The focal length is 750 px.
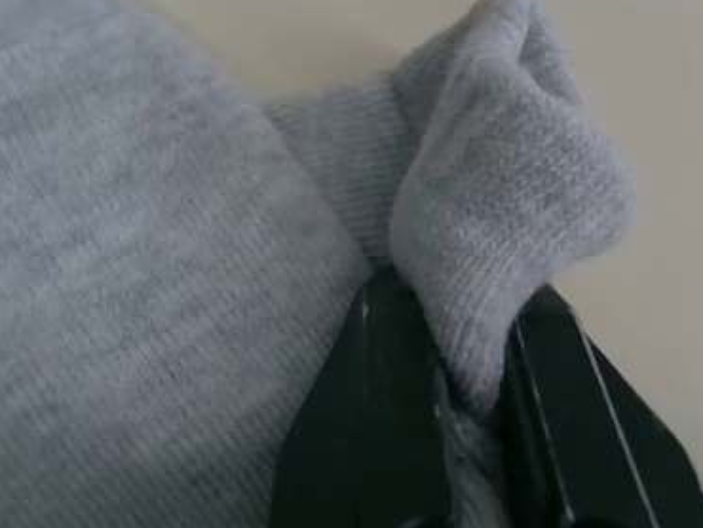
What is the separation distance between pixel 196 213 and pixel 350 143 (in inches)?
0.84

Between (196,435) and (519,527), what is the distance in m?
0.033

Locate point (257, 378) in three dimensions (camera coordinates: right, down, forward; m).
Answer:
(-0.010, 0.012, 0.081)

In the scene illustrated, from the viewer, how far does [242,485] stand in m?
0.076

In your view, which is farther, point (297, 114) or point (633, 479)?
point (297, 114)

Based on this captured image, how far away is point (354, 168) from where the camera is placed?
3.67 inches

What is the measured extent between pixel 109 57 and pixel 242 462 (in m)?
0.051

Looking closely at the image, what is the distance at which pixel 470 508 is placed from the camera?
0.218 ft

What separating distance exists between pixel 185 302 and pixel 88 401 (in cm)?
1.4

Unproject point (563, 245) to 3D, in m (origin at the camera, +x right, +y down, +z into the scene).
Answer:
(0.021, -0.002, 0.074)

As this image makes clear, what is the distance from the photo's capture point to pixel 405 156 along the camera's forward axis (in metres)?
0.094

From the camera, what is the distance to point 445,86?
84 mm

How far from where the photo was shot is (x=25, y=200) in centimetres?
8.5

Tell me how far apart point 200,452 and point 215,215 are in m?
0.027

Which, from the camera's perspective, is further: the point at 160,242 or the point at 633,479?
the point at 160,242

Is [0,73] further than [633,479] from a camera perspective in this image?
Yes

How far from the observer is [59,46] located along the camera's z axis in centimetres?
9.1

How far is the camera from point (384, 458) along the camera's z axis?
0.203 feet

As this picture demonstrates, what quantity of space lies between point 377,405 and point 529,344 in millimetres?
15

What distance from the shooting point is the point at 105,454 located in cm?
7.5

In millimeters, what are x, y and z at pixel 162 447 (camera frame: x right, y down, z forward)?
(-19, 18, 76)
